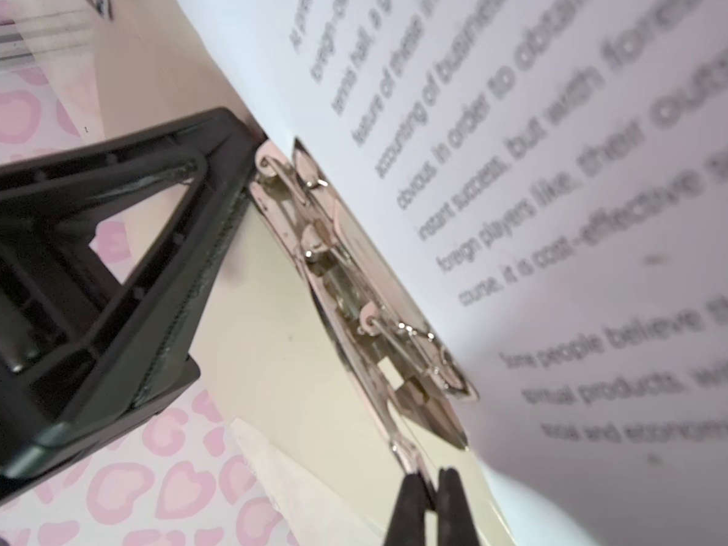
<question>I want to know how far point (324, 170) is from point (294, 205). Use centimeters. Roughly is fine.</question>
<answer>2</answer>
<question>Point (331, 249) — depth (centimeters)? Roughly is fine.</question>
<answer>11</answer>
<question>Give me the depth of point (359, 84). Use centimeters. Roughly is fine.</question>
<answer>7</answer>
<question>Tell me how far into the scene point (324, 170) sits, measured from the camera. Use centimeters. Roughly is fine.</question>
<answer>10</answer>
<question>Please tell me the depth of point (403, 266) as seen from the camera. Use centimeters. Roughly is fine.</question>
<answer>9</answer>
